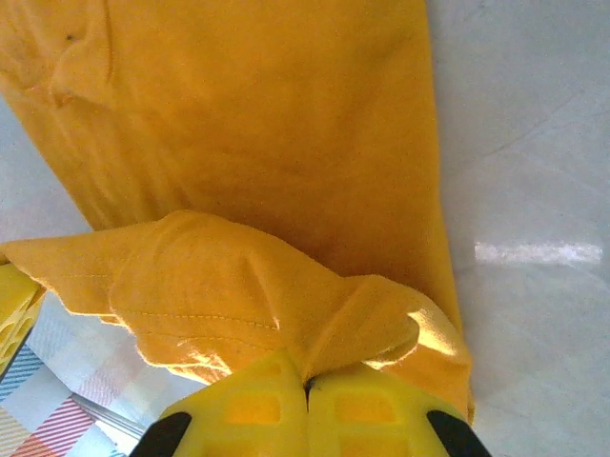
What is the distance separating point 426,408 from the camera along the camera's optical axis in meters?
0.065

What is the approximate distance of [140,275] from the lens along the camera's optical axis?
13.3cm

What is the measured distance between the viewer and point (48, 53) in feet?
0.533

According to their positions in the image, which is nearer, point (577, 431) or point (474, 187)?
point (474, 187)

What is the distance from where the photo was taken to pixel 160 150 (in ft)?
0.538

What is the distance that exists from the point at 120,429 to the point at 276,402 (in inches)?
29.48

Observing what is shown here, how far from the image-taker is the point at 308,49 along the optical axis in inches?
4.25

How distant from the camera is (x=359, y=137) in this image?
11.7 cm

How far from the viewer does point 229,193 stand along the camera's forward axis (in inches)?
6.13

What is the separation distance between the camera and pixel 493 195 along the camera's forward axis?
113mm

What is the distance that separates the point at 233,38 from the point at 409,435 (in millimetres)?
116

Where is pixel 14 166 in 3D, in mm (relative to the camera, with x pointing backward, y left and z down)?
(-247, 190, -42)

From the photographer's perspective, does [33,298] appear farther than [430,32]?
Yes

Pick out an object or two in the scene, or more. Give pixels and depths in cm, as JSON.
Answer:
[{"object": "shirt", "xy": [275, 114], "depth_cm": 12.7}]

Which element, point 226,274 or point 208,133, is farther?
point 208,133

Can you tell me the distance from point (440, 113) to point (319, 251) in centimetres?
6.8

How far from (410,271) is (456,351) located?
3.6 cm

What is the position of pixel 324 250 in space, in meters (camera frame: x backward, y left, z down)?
(-0.148, -0.010, 0.008)
